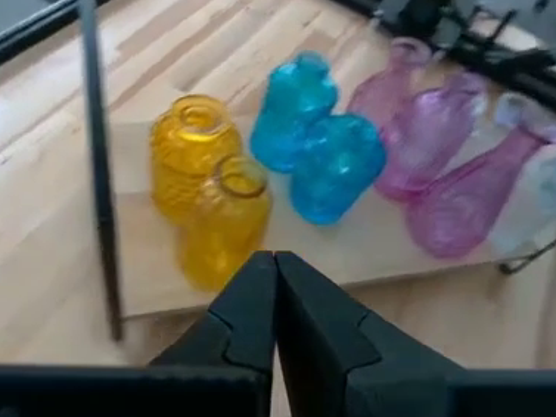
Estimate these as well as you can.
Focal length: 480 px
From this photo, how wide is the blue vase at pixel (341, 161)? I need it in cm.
Probably around 6.1 cm.
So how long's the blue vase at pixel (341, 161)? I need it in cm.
close to 10.0 cm
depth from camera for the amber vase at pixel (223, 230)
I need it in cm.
I'd say 32.4 cm.
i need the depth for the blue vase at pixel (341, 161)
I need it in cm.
37.7 cm or so.
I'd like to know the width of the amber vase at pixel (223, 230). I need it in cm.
Something like 5.5 cm.
